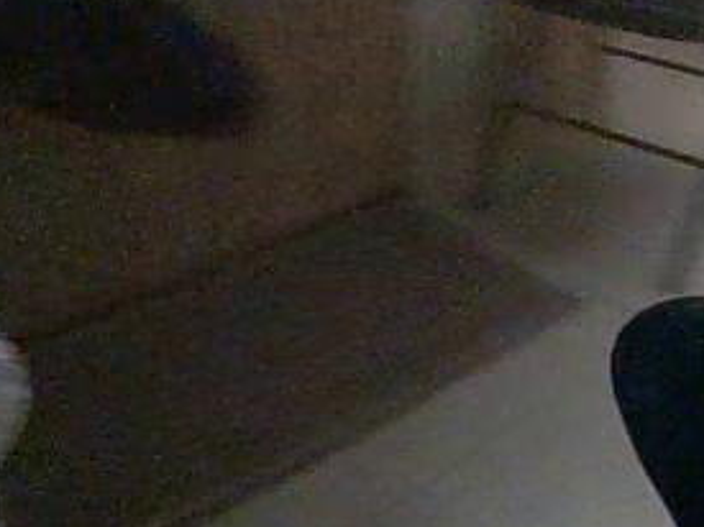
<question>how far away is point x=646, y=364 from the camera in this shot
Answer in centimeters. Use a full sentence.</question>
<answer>The distance from the camera to point x=646, y=364 is 10.1 cm.</answer>
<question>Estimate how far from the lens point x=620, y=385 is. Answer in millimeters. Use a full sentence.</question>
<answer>The depth of point x=620, y=385 is 109 mm.</answer>
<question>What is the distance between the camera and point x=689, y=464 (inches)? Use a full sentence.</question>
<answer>The estimated depth of point x=689, y=464 from the camera is 3.6 in.</answer>
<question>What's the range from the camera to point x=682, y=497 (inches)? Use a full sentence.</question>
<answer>Point x=682, y=497 lies at roughly 3.7 in from the camera.</answer>
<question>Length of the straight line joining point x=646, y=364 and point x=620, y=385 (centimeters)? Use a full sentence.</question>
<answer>The real-world distance between point x=646, y=364 and point x=620, y=385 is approximately 0.8 cm.</answer>
